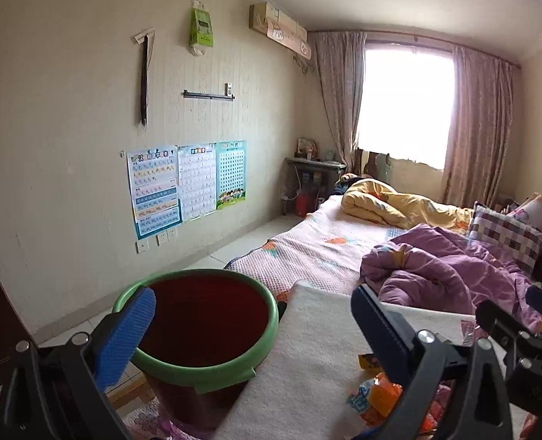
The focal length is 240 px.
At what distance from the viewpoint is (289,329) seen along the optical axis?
37.2 centimetres

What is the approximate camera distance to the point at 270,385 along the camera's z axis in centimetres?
27.0

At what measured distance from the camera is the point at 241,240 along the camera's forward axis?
2411 millimetres

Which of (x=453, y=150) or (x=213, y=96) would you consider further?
(x=453, y=150)

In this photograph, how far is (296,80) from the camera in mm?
2675

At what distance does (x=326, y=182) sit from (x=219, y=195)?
152.5cm

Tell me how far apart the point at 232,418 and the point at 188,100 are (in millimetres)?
1773

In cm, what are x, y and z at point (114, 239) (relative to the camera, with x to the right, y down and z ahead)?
(-98.1, 12.3, 128.5)

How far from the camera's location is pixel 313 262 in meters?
1.198

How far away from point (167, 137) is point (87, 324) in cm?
138.9

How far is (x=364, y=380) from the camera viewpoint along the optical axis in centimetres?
27.5

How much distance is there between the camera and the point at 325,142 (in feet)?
9.772

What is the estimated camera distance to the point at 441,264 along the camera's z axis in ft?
2.528

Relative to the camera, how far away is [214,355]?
0.447 m

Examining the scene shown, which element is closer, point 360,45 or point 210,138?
point 210,138

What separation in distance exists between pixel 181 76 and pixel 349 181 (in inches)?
74.35

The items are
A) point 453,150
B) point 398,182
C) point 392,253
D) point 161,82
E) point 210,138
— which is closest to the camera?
point 392,253

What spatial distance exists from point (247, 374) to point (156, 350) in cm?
26.0

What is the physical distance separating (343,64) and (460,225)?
2246 millimetres

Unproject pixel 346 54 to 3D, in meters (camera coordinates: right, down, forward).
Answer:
(0.957, -2.015, 2.328)

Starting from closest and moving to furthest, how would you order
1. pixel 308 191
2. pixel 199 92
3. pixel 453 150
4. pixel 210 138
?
pixel 199 92 → pixel 210 138 → pixel 453 150 → pixel 308 191

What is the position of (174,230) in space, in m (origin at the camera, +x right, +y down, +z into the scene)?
(-0.723, 0.080, 1.716)

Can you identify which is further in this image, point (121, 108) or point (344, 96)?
point (344, 96)
